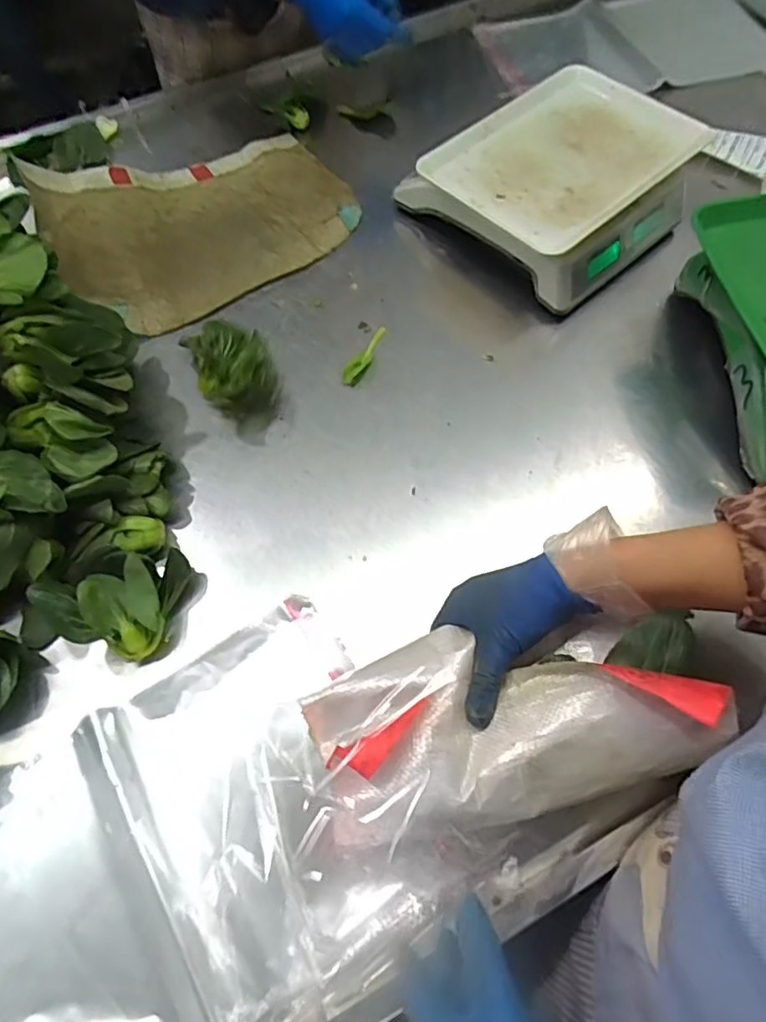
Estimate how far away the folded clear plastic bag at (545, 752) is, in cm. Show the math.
Edges: (318, 755), (726, 686)
Physical size ≈ 27.1 cm
Size in the image = √((726 - 318)² + (755 - 686)²) = 414 px
Focal length ≈ 590 px
Distance = focal length × physical size / size in the image = 590 × 27.1 / 414 = 38.6 cm
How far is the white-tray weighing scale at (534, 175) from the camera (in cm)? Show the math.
Edges: (483, 118), (659, 242)
Physical size ≈ 25.0 cm
Size in the image = √((659 - 483)² + (242 - 118)²) = 215 px
Distance = focal length × physical size / size in the image = 590 × 25.0 / 215 = 68.6 cm
